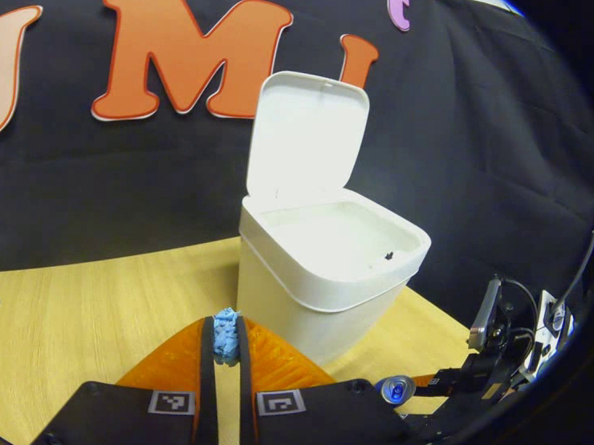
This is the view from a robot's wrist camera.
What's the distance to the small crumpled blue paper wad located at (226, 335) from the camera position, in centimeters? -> 12.1
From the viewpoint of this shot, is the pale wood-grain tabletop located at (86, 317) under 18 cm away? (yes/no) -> no
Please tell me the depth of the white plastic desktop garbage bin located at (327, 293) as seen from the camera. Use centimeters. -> 22.1
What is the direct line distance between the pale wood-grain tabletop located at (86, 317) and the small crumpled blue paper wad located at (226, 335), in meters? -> 0.449
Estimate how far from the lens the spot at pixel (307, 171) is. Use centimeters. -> 36.9
